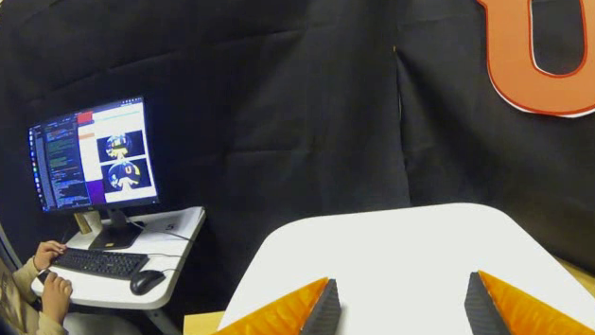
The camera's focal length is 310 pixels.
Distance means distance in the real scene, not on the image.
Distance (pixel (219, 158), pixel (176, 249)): 0.321 m
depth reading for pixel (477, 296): 0.111 m
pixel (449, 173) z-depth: 0.642 m
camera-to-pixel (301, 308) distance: 0.120 m
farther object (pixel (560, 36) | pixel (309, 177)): pixel (309, 177)
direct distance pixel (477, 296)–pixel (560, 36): 0.458 m
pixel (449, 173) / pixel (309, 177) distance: 0.378 m
